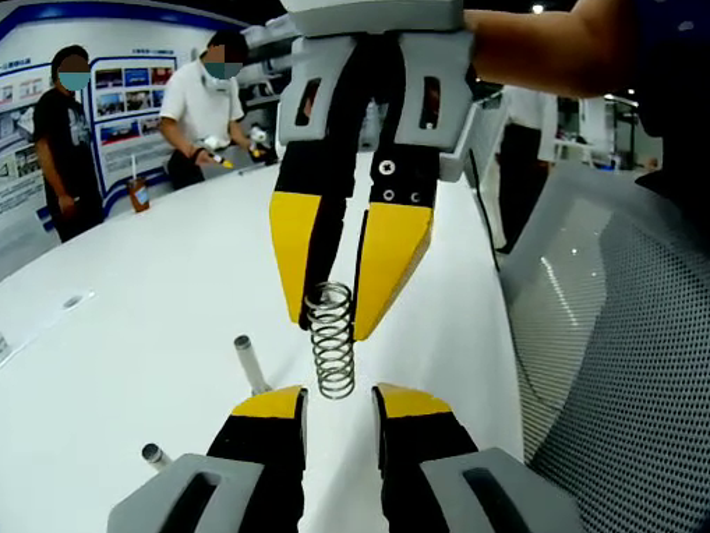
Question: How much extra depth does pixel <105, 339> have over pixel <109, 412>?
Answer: 3.2 inches.

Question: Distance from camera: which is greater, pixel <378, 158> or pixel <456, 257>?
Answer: Pixel <456, 257>.

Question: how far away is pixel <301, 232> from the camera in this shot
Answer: 3.8 inches.

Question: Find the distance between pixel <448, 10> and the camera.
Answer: 3.0 inches.

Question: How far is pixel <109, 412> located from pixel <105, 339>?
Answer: 4.8 inches.

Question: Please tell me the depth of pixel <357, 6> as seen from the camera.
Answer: 3.2 inches.

